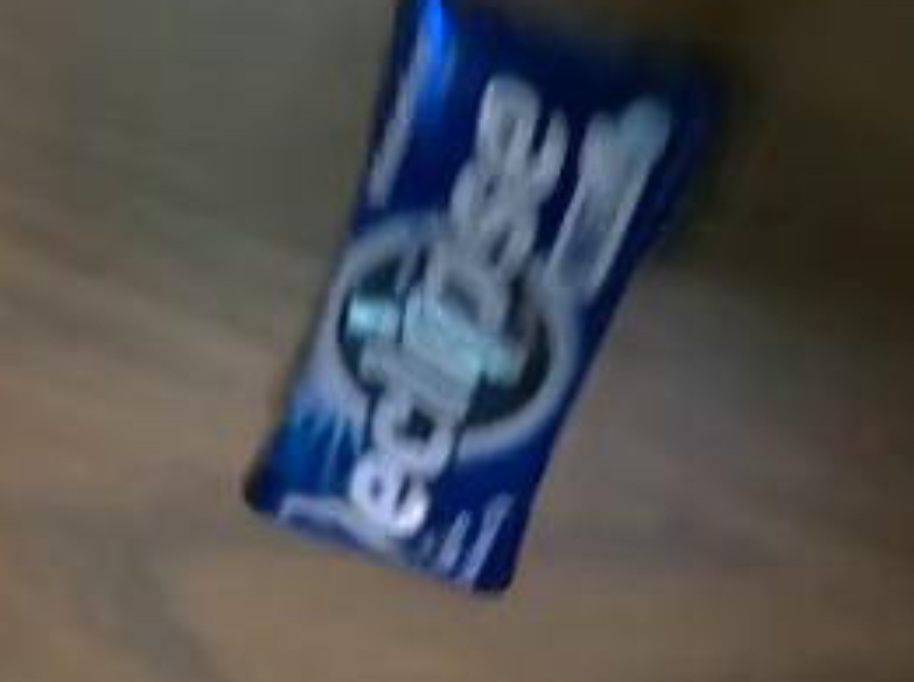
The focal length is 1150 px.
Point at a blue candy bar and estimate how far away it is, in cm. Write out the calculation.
Location: (478, 281)
Opposite edges: (343, 244), (605, 332)
Span in the image = sqrt((605 - 343)^2 + (332 - 244)^2) = 276 px
True span: about 3.3 cm
Depth = focal length * true span / span in the image = 1150 * 3.3 / 276 = 13.8 cm
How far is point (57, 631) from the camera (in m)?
0.190
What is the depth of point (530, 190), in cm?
12.9
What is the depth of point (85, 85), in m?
0.160
